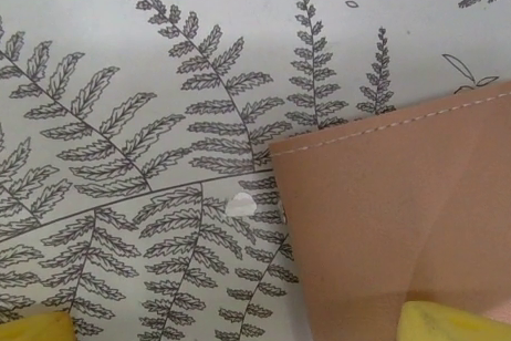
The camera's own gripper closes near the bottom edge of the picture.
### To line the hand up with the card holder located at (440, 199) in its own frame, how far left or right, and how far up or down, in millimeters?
Right: 46 millimeters / up: 24 millimeters.

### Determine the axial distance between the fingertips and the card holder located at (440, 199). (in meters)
Approx. 0.015 meters.

